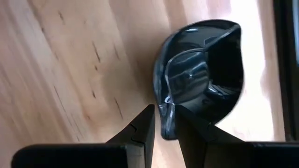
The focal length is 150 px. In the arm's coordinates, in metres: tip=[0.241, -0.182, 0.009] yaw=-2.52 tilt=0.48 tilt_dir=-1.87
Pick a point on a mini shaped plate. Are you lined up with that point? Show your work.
Mini shaped plate: at (201, 76)
Where the gripper would land: (163, 108)
Offset right in the image ≈ 0.039 m
Offset up in the image ≈ 0.024 m
Image right, in the arm's axes = (cos(yaw), sin(yaw)) = (cos(-2.52), sin(-2.52)) = (-0.813, -0.582)
Image up, in the arm's axes = (-sin(yaw), cos(yaw)) = (0.582, -0.813)
Move = offset right × image right + offset up × image up = 0.039 × (-0.813, -0.582) + 0.024 × (0.582, -0.813) = (-0.018, -0.042) m
Target = tip + move = (0.241, -0.182) + (-0.018, -0.042) = (0.223, -0.224) m
Distance to move = √((-0.018)² + (-0.042)²) = 0.046 m
Lined up (within 0.02 m)? 0.046 ≥ 0.02, so no
